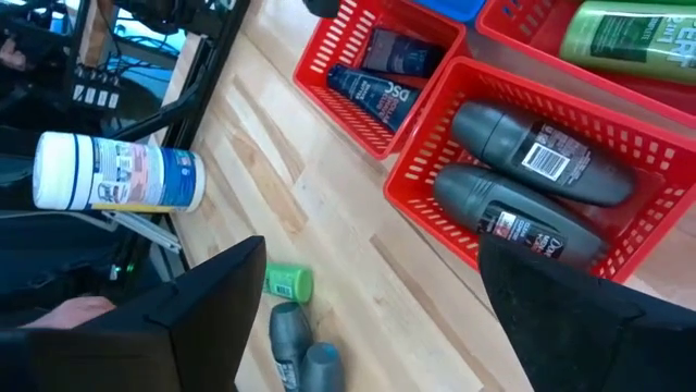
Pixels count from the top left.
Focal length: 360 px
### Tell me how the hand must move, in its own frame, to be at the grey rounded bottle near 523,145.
right 101 millimeters / up 7 millimeters / forward 123 millimeters

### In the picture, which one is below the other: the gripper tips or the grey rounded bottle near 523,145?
the gripper tips

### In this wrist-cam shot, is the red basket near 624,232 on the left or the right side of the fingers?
right

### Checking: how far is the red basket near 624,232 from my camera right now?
213 millimeters

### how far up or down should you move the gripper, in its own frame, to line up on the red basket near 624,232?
down 40 millimeters

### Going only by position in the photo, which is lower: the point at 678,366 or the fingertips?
the point at 678,366

